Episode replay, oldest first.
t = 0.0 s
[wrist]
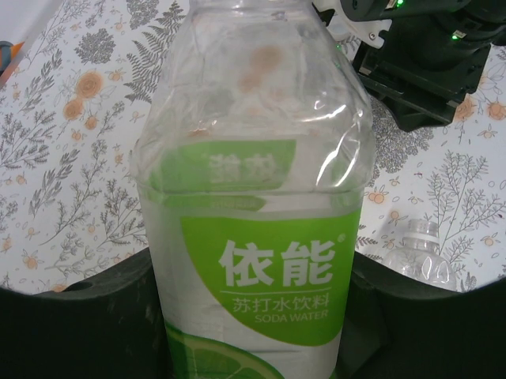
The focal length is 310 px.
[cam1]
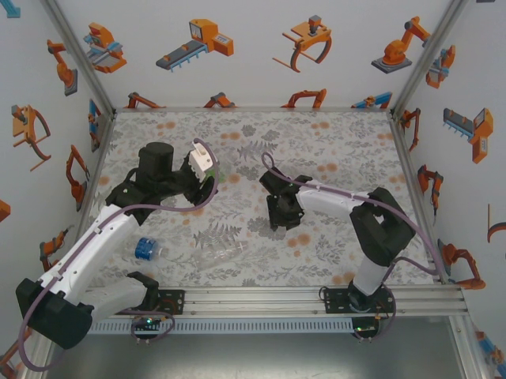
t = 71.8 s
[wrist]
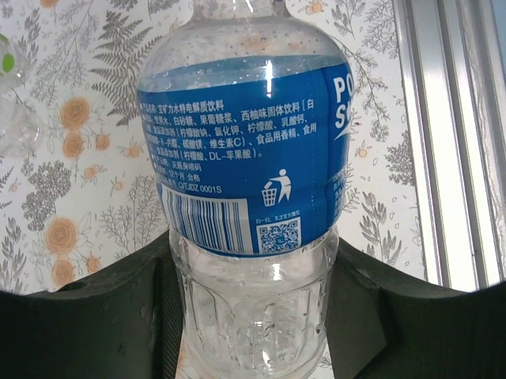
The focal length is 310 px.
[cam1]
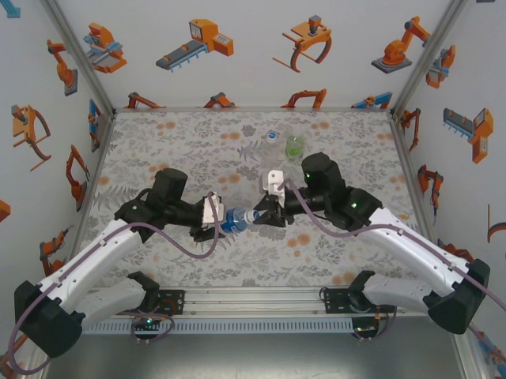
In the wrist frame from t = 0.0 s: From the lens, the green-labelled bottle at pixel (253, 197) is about 6.4 centimetres away.
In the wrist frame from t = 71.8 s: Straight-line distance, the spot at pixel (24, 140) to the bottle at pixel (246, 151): 42.0 centimetres.
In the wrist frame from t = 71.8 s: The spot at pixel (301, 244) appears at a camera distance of 8.4 centimetres.
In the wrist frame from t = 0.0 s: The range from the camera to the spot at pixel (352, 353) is 8.1 centimetres.
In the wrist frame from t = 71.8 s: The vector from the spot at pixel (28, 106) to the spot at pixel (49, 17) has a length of 12.4 centimetres.
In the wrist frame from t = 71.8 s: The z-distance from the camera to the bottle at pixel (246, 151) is 7.1 centimetres.
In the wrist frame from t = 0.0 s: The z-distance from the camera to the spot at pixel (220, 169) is 6.5 centimetres.
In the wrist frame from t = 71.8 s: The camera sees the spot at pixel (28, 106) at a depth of 38.7 centimetres.
